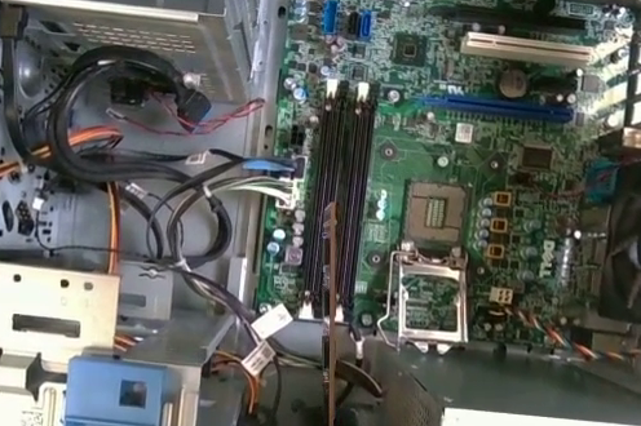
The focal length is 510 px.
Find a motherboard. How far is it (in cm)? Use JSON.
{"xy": [445, 110], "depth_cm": 35.3}
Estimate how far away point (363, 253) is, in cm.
35.7
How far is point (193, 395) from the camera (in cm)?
21.1
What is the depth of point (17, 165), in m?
0.288
